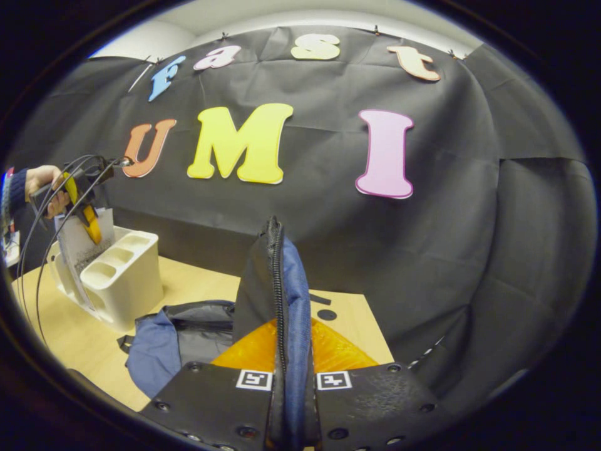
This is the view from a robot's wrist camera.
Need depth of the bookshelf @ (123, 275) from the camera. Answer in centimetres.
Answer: Approx. 27.9 cm
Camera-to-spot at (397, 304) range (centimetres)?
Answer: Approx. 58.2 cm
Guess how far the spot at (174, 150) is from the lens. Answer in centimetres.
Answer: Approx. 64.0 cm
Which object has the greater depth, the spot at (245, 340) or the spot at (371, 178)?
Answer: The spot at (371, 178)
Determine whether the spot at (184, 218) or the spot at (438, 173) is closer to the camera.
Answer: The spot at (438, 173)
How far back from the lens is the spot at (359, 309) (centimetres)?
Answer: Approx. 56.6 cm
